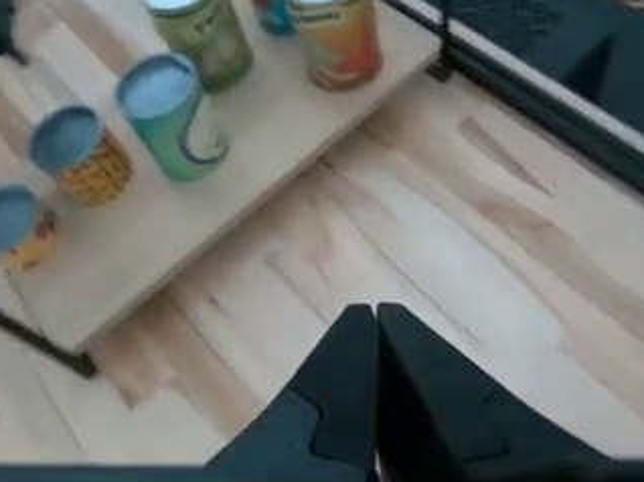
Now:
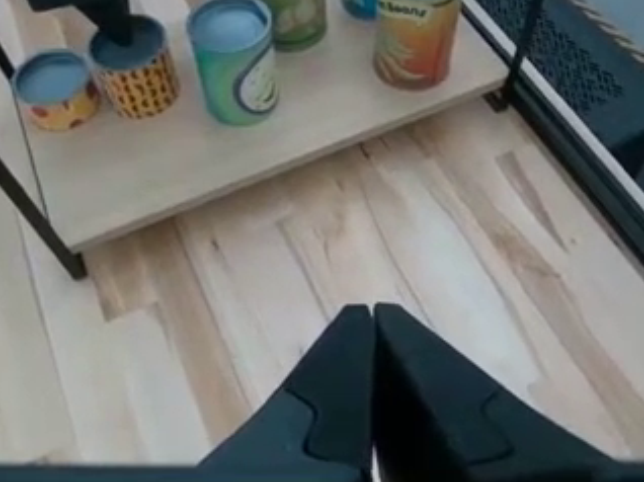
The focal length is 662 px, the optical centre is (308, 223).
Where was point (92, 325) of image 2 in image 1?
[118, 417]
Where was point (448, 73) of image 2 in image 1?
[383, 62]
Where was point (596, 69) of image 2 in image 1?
[528, 4]
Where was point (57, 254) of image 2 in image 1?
[64, 360]
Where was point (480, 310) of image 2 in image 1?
[487, 282]
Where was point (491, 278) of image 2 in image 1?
[487, 247]
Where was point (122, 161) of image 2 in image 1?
[97, 249]
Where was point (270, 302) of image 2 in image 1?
[282, 340]
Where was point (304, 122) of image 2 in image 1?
[260, 154]
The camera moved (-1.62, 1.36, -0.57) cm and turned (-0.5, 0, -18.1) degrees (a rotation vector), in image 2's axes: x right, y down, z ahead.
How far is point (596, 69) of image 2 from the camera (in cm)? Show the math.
Match in image 1: (528, 4)
Lens distortion: small
Corrected for the turn = (528, 4) rotated by (0.5, 0, 18.1) degrees = (587, 77)
Shift in x = 587 - 596 = -9 px, too small to triangulate
Depth by eye: about 99.7 cm
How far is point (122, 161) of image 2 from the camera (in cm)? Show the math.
Match in image 1: (97, 249)
Lens distortion: small
Corrected for the turn = (97, 249) rotated by (0.5, 0, 18.1) degrees = (100, 176)
Shift in x = 100 - 122 = -22 px
Pixels from centre = 100 - 308 = -208 px
Depth = (focal length * move right - pixels from centre * move ahead) / shift = (662 * (-1.62) - (-208) * (-0.57)) / (-22) = (-1072.44 - 118.56) / (-22) = -1191 / (-22) = 54.1 cm
